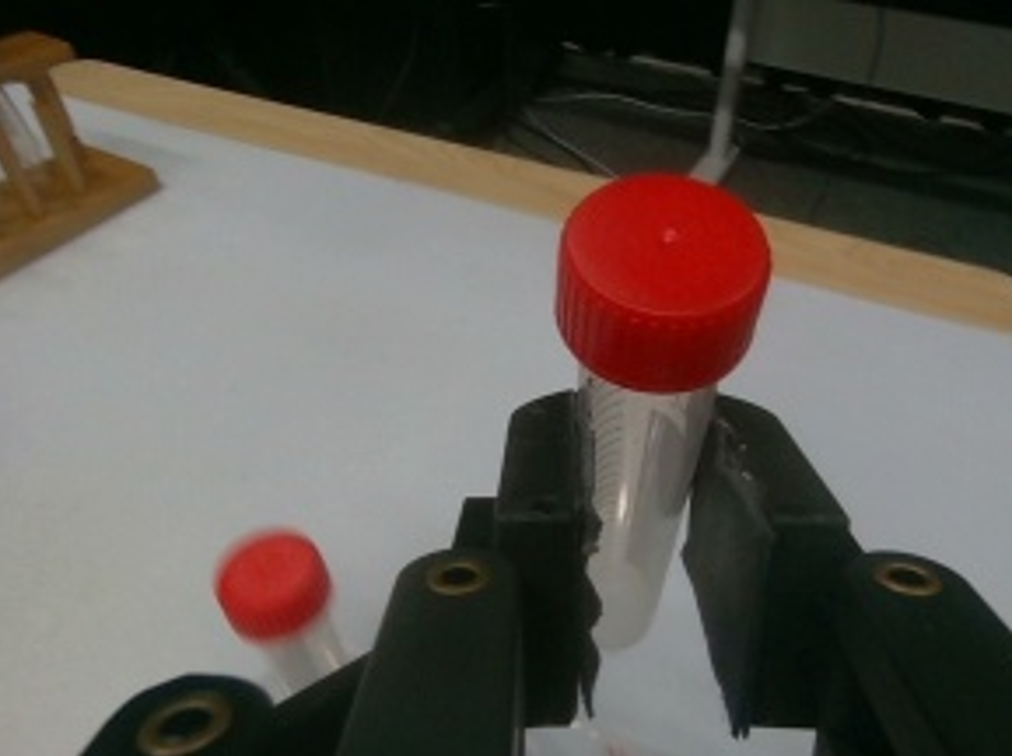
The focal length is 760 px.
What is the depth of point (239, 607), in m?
0.14
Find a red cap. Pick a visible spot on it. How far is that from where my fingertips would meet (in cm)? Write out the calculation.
Where the fingertips would meet: at (622, 463), depth ≈ 11.2 cm
Red cap: at (663, 250), depth ≈ 5.9 cm
Ahead = object depth - fingertip depth = 5.9 - 11.2 = -5.3 cm
Right of the fingertips ≈ -0.1 cm
Down from the fingertips ≈ -2.0 cm
Straight-line distance = √(ahead² + right² + down²) = √((-5.3)² + (-0.1)² + (-2.0)²) = 5.7 cm
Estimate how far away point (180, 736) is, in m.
0.06
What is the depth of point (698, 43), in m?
2.08
